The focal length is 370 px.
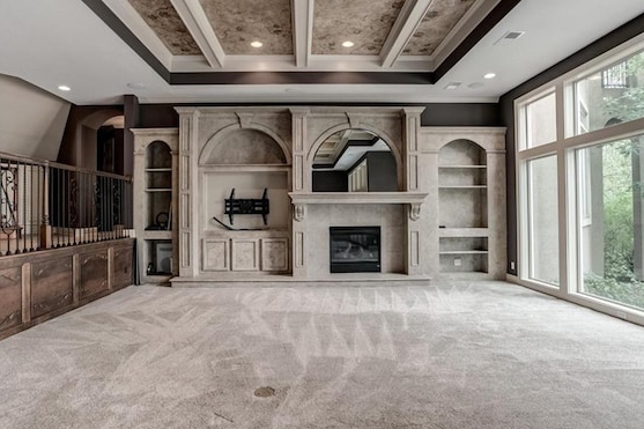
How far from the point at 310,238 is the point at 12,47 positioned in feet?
14.8

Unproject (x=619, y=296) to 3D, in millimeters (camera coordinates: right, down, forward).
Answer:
(3321, 918, 4348)

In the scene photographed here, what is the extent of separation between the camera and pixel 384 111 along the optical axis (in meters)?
6.15

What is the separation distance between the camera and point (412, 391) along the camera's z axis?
244 centimetres

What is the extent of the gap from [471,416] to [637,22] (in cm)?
420

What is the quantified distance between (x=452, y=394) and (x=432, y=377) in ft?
0.81

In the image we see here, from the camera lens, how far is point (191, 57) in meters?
5.17

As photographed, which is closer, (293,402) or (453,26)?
(293,402)

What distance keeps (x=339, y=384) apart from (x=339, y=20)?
12.5 ft

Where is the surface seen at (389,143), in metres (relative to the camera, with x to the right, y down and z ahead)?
(1.11, -1.17, 6.27)

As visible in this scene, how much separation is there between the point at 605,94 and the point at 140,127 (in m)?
6.50

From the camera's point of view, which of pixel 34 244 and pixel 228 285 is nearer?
pixel 34 244

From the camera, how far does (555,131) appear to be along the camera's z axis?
17.2 feet

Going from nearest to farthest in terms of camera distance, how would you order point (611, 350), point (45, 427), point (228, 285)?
1. point (45, 427)
2. point (611, 350)
3. point (228, 285)

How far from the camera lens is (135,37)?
426cm

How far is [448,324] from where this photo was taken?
153 inches

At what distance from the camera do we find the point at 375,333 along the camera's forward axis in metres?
3.59

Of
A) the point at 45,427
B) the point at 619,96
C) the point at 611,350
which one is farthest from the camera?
the point at 619,96

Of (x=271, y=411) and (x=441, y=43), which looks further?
(x=441, y=43)

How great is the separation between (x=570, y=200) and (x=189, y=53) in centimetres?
543

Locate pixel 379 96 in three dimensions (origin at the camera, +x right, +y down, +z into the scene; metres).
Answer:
(0.93, -1.92, 6.11)

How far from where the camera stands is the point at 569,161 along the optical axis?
4969 mm

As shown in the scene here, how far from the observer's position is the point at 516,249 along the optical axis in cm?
610
